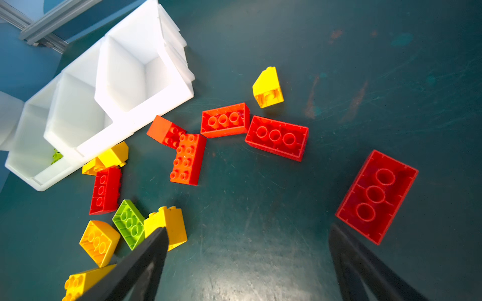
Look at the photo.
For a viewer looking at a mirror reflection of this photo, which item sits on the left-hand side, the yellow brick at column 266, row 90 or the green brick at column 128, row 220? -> the yellow brick
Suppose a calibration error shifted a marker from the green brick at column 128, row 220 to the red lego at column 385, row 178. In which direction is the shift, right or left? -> right
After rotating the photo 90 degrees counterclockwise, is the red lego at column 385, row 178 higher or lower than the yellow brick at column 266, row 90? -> higher
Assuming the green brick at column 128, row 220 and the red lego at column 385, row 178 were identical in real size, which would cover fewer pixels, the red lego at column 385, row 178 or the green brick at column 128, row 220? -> the green brick
